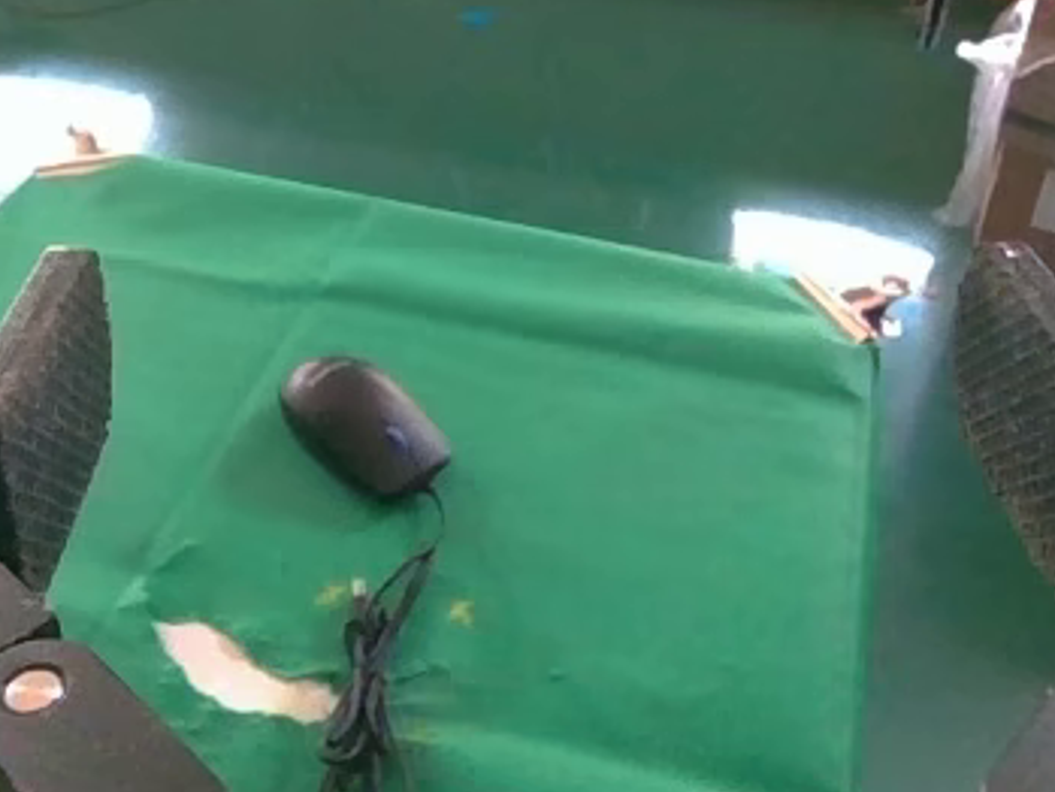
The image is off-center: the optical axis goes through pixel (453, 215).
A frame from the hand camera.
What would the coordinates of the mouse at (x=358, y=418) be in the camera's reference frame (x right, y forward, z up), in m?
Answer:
(-0.050, 0.693, -0.107)
